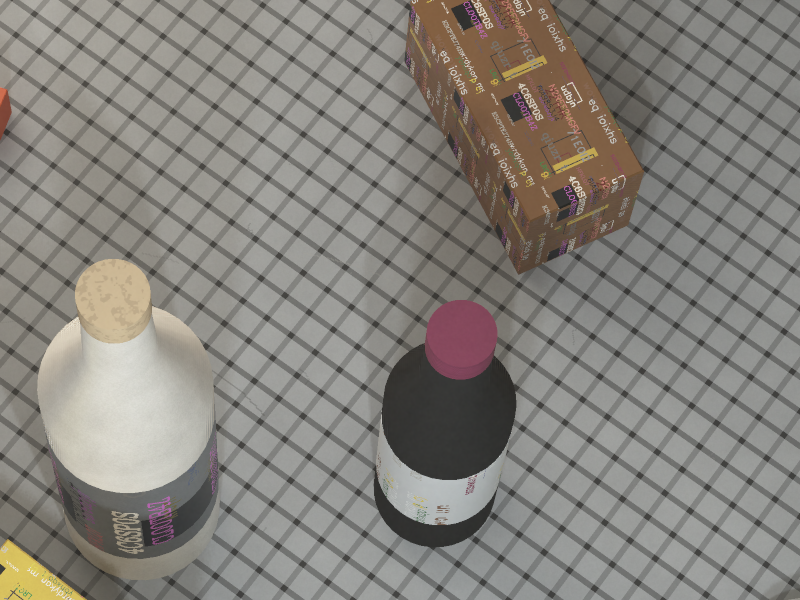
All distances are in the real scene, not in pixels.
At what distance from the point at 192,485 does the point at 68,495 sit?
0.061 m

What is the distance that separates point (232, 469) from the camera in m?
1.517

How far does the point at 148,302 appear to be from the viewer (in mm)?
1226

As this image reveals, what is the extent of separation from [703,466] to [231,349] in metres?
0.241

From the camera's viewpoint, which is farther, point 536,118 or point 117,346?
point 536,118

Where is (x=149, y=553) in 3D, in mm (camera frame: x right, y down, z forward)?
(-118, 119, 1452)

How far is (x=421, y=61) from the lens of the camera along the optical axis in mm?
1559

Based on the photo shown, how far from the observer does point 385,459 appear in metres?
1.429

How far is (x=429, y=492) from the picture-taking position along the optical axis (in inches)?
55.94

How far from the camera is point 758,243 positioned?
1569mm

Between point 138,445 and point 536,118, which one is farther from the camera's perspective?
point 536,118

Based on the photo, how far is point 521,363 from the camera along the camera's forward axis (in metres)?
1.542

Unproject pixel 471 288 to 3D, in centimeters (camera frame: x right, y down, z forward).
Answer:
(3.6, -0.6, 155.4)

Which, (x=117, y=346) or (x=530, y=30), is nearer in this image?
(x=117, y=346)

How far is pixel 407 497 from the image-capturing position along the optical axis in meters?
1.443

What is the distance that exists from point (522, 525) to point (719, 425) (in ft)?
0.367

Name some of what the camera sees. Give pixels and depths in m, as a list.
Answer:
- box (523, 123): 1.506 m

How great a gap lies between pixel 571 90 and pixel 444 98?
70 mm
